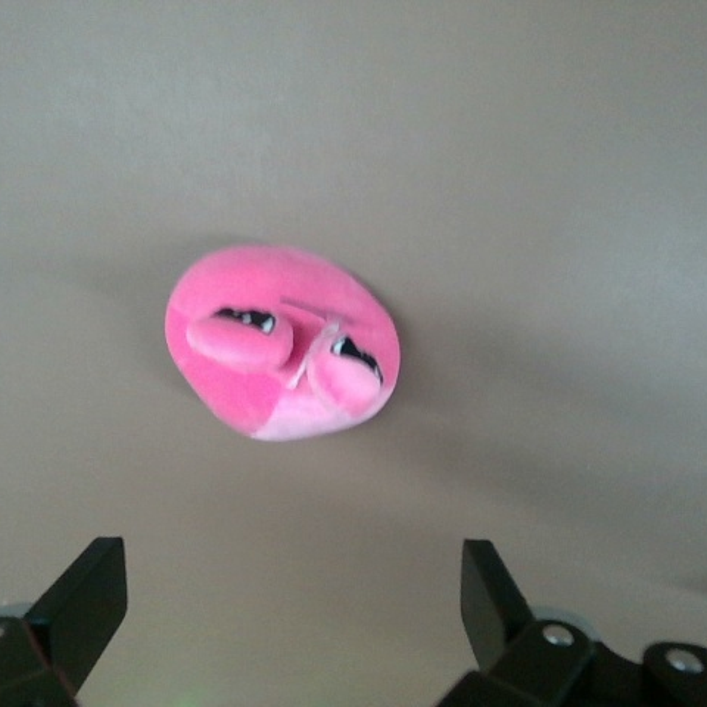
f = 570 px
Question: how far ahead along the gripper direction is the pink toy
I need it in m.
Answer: about 0.172 metres

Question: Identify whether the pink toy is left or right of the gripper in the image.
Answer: left

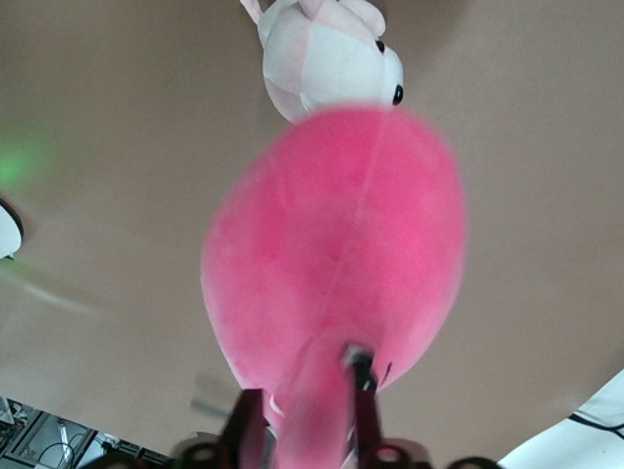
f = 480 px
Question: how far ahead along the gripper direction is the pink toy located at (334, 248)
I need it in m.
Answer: about 0.020 metres

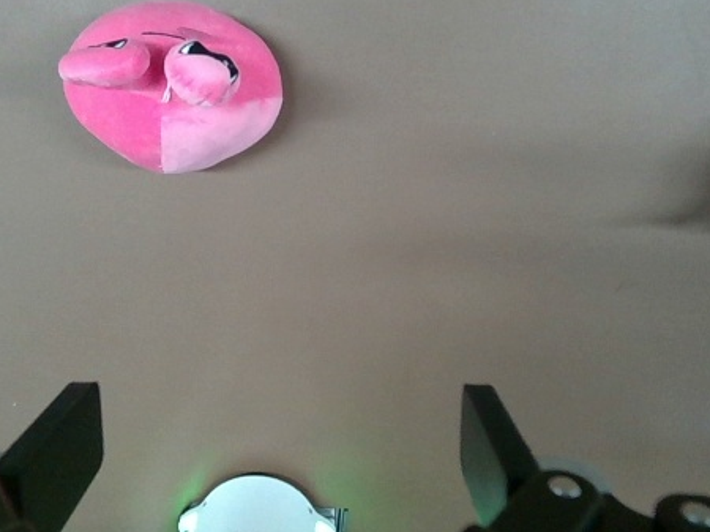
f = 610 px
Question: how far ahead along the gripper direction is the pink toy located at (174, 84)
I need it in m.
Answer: about 0.281 metres

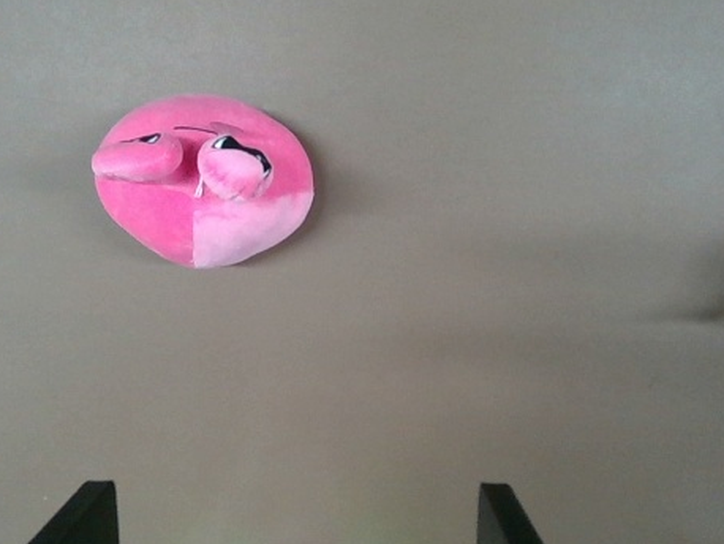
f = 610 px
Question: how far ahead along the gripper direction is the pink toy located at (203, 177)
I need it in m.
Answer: about 0.285 metres

